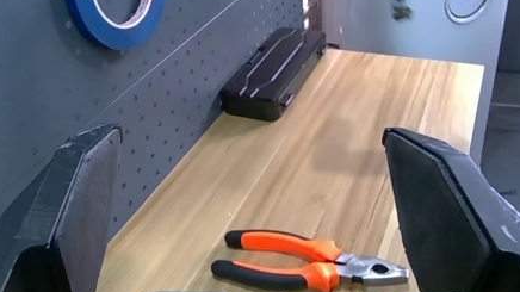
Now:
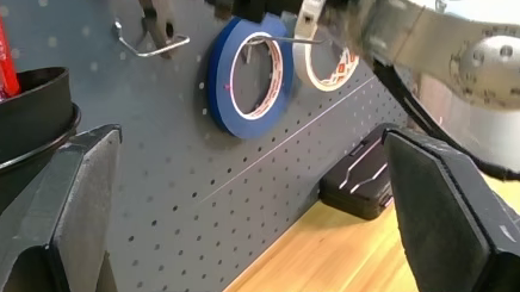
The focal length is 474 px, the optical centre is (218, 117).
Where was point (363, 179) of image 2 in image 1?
[262, 83]
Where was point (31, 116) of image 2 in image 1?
out of view
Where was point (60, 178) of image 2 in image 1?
on the gripper
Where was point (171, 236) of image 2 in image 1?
hidden
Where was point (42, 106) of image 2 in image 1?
out of view
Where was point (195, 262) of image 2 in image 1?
hidden
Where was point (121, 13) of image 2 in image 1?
out of view
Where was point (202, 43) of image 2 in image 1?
out of view
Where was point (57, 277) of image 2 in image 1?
on the gripper
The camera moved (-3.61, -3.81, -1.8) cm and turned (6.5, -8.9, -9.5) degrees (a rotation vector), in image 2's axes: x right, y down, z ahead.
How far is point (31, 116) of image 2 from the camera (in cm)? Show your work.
Same point in image 1: out of view, so can't triangulate
Estimated depth ≈ 17.8 cm
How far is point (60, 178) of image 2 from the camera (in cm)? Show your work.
Same point in image 1: it moves with the camera, so can't triangulate
Estimated depth ≈ 9.6 cm
